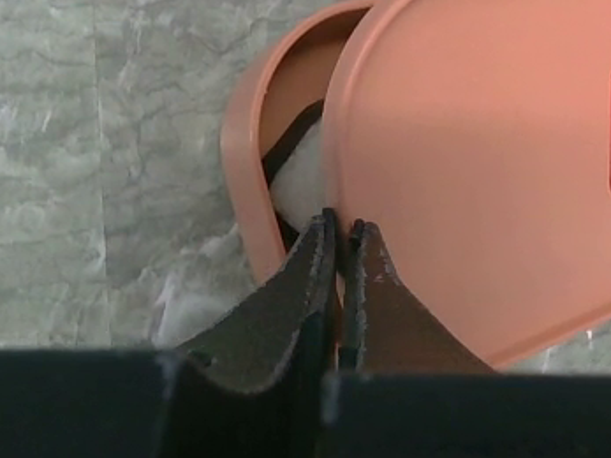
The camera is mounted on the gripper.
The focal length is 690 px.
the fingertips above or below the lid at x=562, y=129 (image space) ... Below
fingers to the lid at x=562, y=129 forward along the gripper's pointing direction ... 3.6 cm
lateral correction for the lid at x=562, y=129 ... Right
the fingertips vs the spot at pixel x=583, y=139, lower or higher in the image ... Lower
